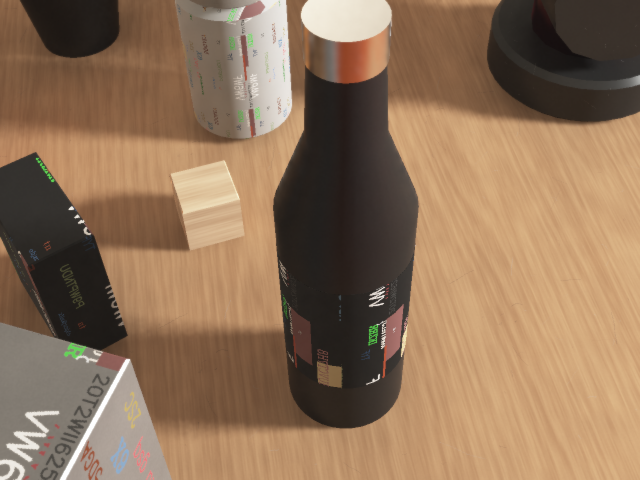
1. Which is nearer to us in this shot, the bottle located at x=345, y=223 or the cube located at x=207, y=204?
The bottle.
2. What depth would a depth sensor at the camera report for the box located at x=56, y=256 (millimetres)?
415 millimetres.
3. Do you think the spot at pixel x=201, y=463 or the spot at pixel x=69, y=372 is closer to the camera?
The spot at pixel x=69, y=372.
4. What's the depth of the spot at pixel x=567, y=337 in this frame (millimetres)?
482 millimetres.
